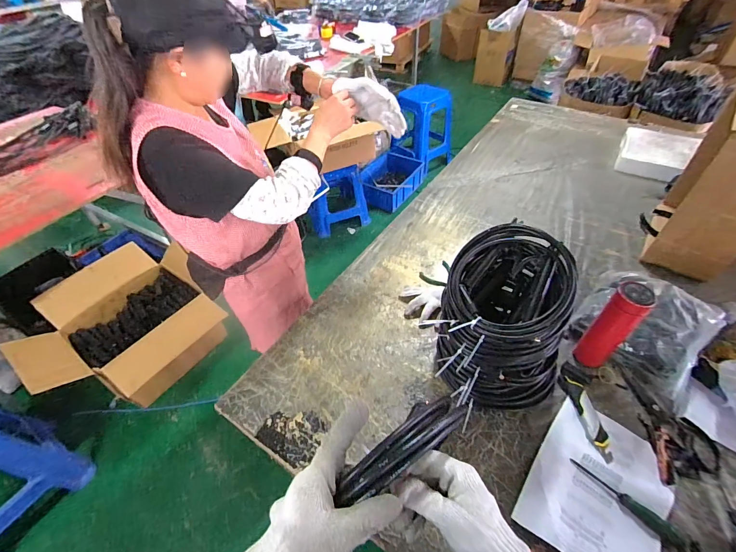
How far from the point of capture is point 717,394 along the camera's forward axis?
754 millimetres

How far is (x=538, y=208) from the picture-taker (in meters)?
1.262

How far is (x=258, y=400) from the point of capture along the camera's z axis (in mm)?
792

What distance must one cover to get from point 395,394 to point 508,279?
0.358 meters

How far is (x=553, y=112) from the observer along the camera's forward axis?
1.847m

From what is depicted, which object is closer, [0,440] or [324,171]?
[0,440]

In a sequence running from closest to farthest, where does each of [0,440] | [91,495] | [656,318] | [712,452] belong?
[712,452] < [656,318] < [0,440] < [91,495]

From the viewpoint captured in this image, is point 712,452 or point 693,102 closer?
point 712,452

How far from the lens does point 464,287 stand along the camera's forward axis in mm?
679

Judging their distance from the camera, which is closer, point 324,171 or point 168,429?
point 168,429

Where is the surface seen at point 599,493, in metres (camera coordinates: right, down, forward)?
(0.430, 0.404, 0.650)

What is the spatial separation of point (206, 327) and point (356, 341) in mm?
994

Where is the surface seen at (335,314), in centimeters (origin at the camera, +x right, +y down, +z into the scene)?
(-8.9, 10.4, 95.1)

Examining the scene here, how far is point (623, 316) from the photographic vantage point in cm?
69.4

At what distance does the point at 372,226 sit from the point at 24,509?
83.63 inches

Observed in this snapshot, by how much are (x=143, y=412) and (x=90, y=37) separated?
1.486 meters

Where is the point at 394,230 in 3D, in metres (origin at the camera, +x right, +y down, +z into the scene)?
(0.090, -0.153, 1.183)

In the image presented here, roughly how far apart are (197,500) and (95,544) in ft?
1.173

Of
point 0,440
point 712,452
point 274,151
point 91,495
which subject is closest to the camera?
point 712,452

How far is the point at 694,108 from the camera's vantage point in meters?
2.053

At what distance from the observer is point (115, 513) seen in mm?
1317

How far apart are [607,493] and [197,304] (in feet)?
5.078

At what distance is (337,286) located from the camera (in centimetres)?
101.9
